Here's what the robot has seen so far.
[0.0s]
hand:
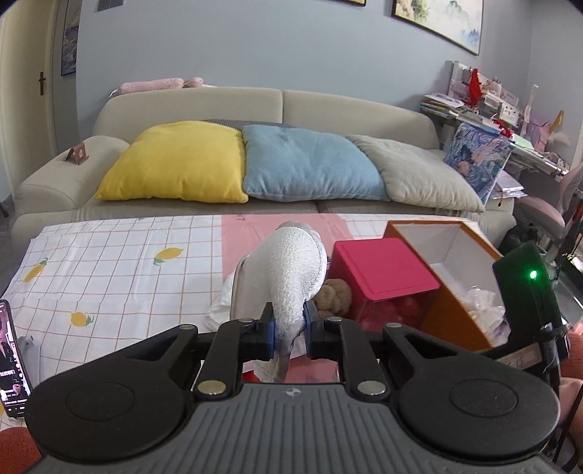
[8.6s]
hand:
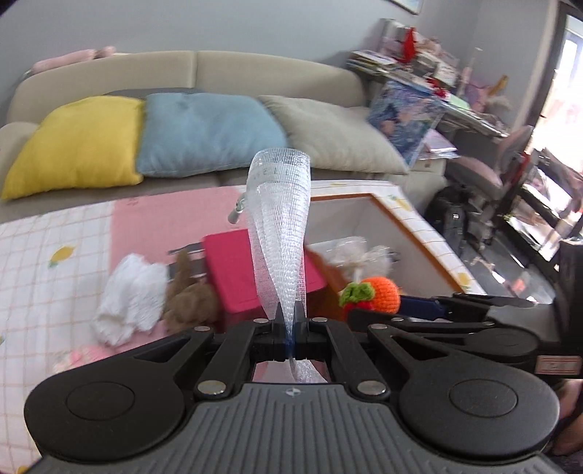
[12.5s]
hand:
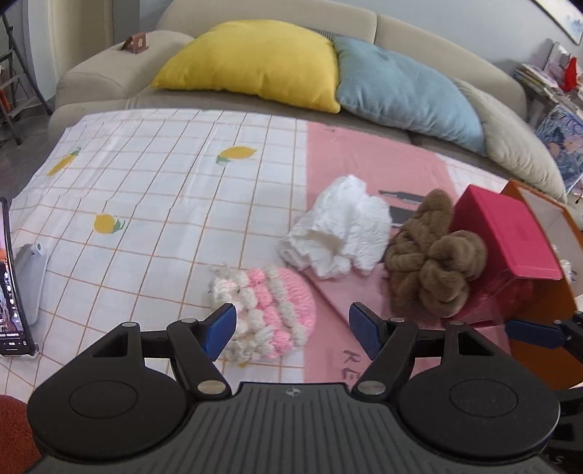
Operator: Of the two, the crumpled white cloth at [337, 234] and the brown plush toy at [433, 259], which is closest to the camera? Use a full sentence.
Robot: Measured from the camera, the closer of the crumpled white cloth at [337, 234] and the brown plush toy at [433, 259] is the brown plush toy.
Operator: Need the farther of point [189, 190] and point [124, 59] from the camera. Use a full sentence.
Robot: Of the pair point [189, 190] and point [124, 59], the one farther out is point [124, 59].
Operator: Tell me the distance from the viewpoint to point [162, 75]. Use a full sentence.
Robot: The distance between the lens and point [162, 75] is 484 mm.
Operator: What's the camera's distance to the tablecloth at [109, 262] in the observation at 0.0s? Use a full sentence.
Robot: The tablecloth at [109, 262] in the observation at 0.0s sits 443 mm from the camera.
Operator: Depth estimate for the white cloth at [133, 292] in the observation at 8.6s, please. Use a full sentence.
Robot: The white cloth at [133, 292] in the observation at 8.6s has a depth from the camera of 327 mm.
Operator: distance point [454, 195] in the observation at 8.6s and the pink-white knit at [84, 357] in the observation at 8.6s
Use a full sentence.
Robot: The actual distance between point [454, 195] in the observation at 8.6s and the pink-white knit at [84, 357] in the observation at 8.6s is close to 1299 mm.
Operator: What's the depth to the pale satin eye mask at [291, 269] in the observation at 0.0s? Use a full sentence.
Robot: The pale satin eye mask at [291, 269] in the observation at 0.0s has a depth from the camera of 149 mm.
